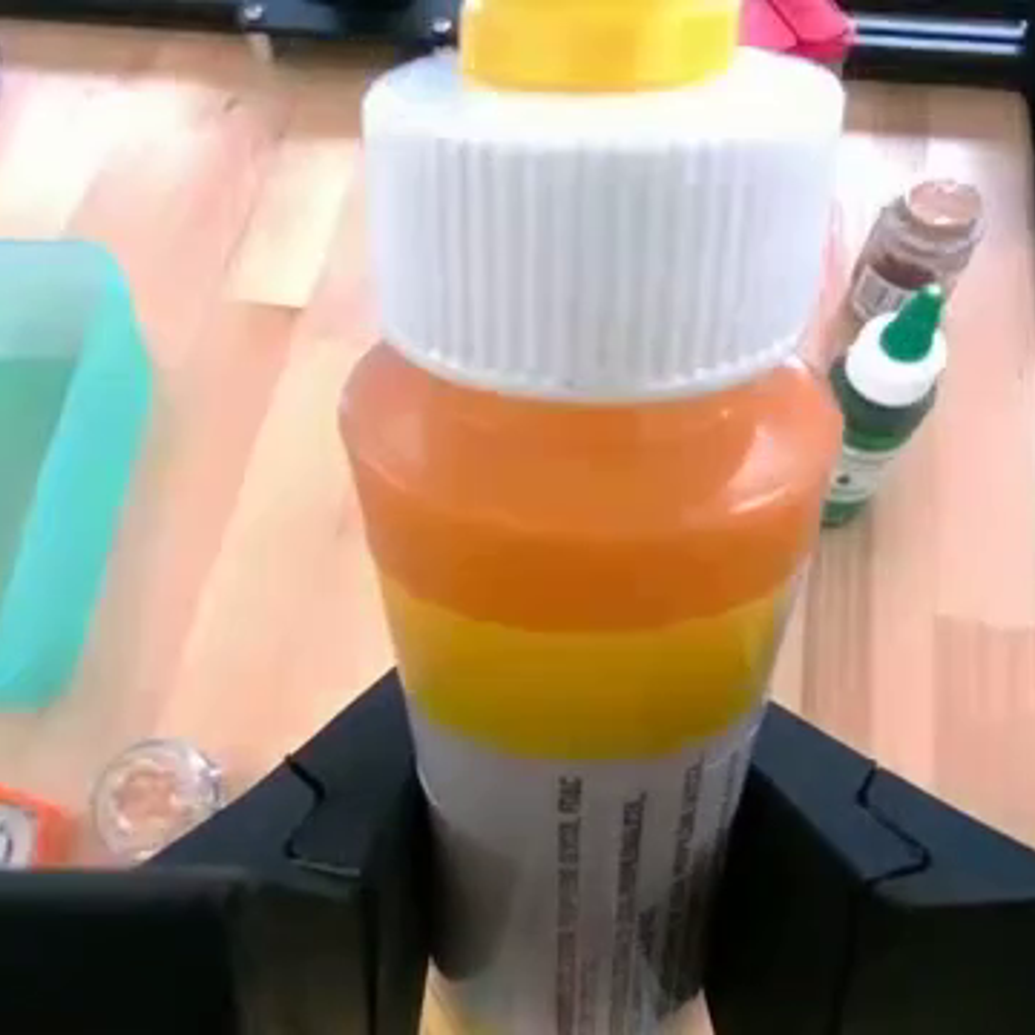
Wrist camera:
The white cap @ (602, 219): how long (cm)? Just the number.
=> 2.5
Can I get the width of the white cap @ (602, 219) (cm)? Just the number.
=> 1.5
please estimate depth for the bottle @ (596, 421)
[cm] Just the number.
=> 5.2
